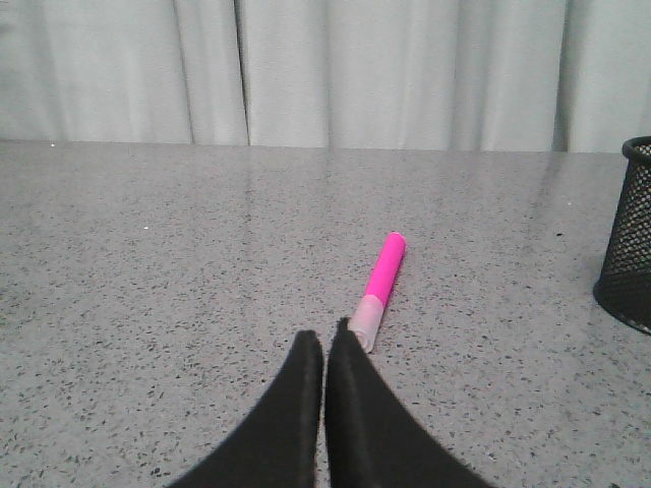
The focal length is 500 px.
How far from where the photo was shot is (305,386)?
0.09 m

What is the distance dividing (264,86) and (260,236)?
0.29 metres

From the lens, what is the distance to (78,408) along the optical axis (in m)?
0.22

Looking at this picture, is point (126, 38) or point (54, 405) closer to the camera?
point (54, 405)

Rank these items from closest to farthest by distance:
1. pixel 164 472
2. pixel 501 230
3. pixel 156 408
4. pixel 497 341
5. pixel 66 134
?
1. pixel 164 472
2. pixel 156 408
3. pixel 497 341
4. pixel 501 230
5. pixel 66 134

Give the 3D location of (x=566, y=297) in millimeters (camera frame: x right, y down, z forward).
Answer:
(151, 46, 318)

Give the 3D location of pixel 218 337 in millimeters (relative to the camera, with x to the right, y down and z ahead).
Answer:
(-58, 61, 271)

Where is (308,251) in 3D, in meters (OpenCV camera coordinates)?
(-0.013, 0.021, 0.369)

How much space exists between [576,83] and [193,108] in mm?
481

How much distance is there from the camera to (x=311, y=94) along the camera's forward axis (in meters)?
0.62

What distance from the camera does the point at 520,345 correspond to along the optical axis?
0.27m

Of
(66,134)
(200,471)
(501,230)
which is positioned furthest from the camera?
(66,134)

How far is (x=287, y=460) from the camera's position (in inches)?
2.60

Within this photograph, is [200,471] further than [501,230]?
No

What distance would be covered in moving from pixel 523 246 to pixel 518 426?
195mm

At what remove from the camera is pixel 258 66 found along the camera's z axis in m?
0.61

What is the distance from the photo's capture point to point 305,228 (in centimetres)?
41.0

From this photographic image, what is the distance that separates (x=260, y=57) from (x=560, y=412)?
19.97 inches

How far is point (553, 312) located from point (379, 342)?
111mm

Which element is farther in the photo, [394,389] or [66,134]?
[66,134]

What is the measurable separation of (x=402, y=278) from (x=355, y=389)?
254mm

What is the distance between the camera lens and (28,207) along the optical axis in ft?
1.43

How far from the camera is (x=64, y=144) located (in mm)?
625
